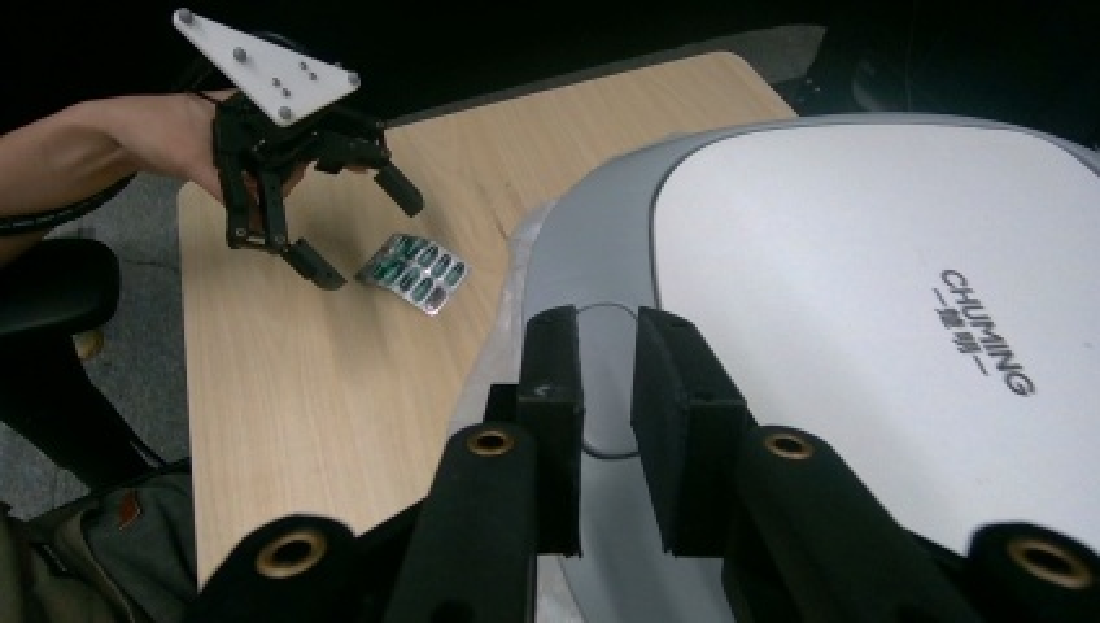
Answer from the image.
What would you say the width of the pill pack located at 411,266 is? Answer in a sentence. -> From the image, the width of the pill pack located at 411,266 is estimated at 7 centimetres.
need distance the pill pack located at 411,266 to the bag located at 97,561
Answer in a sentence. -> In the real scene, the pill pack located at 411,266 and the bag located at 97,561 are separated by 32 centimetres, point to point.
